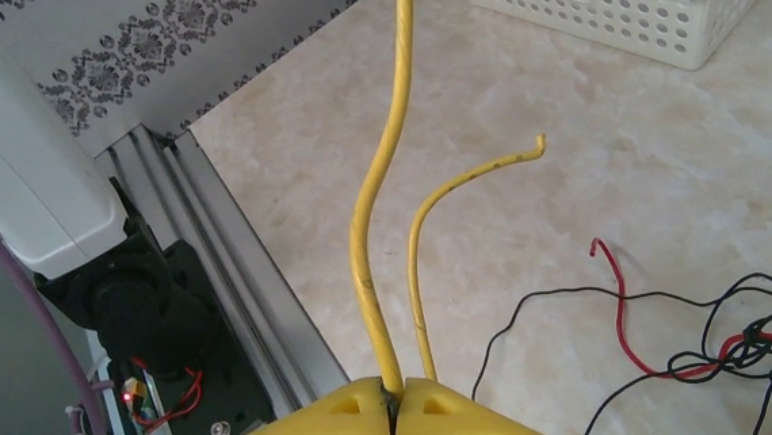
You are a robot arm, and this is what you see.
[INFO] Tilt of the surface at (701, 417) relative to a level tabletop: 0 deg
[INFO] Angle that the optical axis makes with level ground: 52 deg
